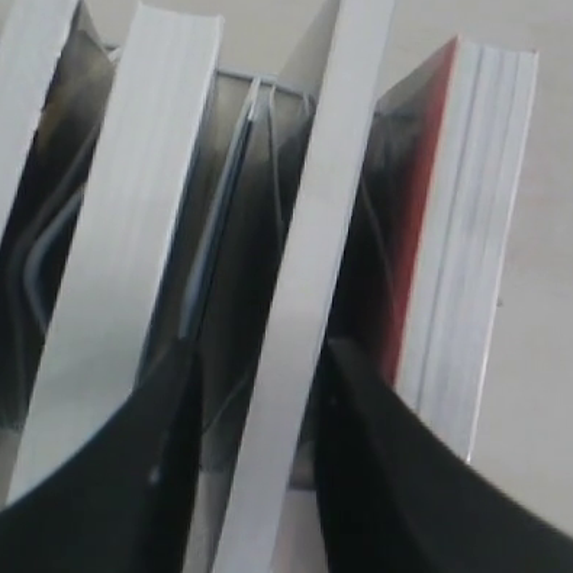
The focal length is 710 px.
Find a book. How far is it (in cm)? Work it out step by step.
Location: (158, 102)
Opposite edges: (70, 248), (163, 271)
Size in pixels = √((163 − 70)² + (271 − 248)²) = 96 px
Real size ≈ 1.8 cm
Distance from the camera = focal length × real size ÷ size in pixels = 710 × 1.8 ÷ 96 = 13.3 cm
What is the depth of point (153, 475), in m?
0.077
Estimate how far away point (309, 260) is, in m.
0.136
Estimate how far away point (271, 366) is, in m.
0.134
